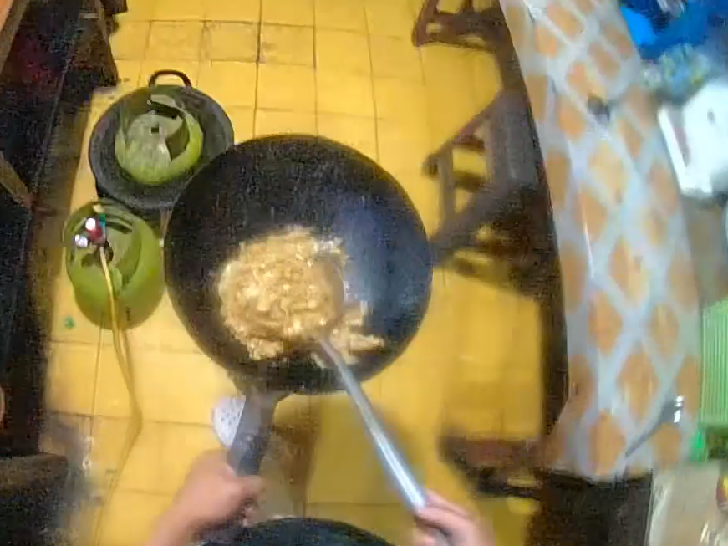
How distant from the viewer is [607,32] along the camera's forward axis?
0.999 metres

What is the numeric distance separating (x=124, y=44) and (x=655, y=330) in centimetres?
168.6

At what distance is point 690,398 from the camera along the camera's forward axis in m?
0.792

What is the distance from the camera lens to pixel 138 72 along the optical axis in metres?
1.458

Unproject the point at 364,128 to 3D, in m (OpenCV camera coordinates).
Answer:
(0.016, -0.452, 1.581)

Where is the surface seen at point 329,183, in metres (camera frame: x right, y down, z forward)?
(-0.047, -0.130, 0.742)

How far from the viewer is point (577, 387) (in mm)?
826

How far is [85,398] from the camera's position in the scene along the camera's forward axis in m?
1.166

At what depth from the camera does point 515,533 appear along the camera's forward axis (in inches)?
49.25

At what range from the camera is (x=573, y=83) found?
0.939 metres

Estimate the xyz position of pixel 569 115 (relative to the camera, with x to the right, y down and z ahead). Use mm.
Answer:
(418, -305, 922)

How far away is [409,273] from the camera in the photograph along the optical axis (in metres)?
0.697

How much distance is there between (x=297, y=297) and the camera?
2.207 feet
